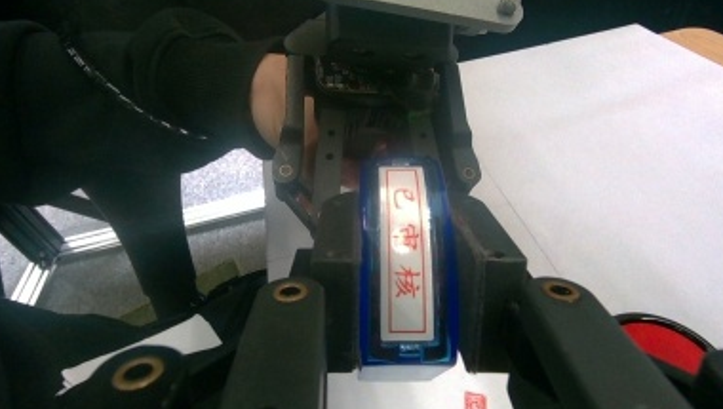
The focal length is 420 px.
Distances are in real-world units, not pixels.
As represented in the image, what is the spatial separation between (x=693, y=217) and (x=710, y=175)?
0.055 meters

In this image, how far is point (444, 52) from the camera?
142 millimetres

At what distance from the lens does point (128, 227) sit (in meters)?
0.429

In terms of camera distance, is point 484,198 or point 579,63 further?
point 579,63

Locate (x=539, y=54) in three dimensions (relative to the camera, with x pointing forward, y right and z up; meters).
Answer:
(0.504, 0.218, 0.185)

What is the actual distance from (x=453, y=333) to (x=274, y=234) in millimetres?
274

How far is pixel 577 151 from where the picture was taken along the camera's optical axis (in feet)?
1.211

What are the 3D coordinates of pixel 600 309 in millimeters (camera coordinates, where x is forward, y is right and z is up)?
(66, 38, -17)

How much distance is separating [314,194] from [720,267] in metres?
0.284

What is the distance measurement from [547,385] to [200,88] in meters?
0.237

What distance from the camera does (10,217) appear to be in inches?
49.46

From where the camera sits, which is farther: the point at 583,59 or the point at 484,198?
the point at 583,59

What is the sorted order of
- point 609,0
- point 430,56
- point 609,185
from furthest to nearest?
point 609,0, point 609,185, point 430,56

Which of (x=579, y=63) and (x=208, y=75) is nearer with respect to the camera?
(x=208, y=75)

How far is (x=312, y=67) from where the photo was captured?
16.8 cm

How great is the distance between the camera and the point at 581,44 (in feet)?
1.666

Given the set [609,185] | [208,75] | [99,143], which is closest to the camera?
[208,75]

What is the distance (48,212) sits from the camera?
1563 mm

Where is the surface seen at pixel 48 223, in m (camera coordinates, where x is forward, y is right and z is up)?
(1.385, -1.054, -0.064)

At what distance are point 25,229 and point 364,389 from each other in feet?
4.941

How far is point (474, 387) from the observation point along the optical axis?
0.775 feet

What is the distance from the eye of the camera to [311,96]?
0.170 meters

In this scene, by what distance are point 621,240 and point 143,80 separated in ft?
1.107
